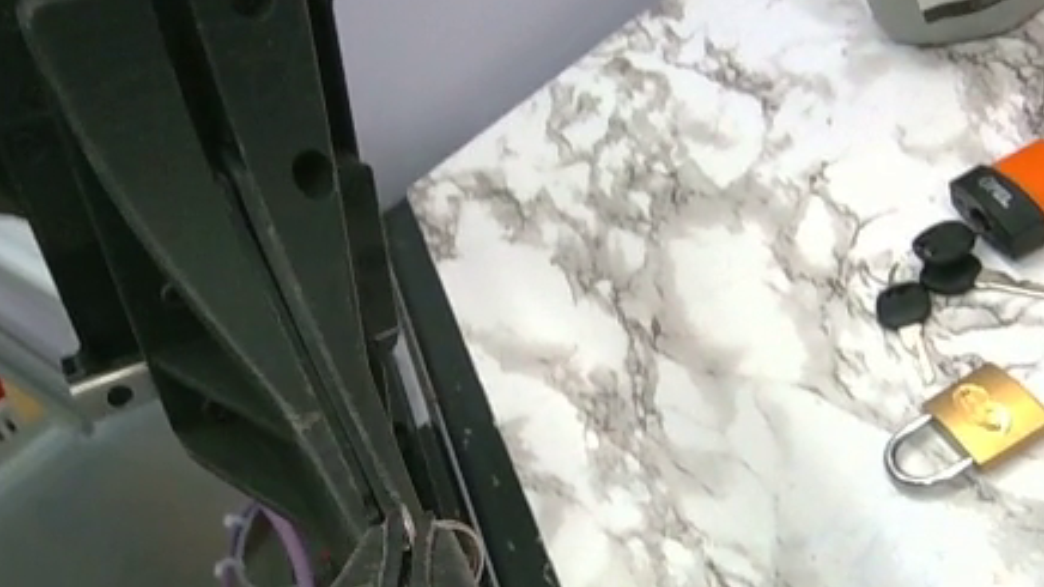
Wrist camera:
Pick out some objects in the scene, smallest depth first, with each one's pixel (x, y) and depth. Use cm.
black key: [947, 243], 40.5 cm
black key: [901, 305], 41.4 cm

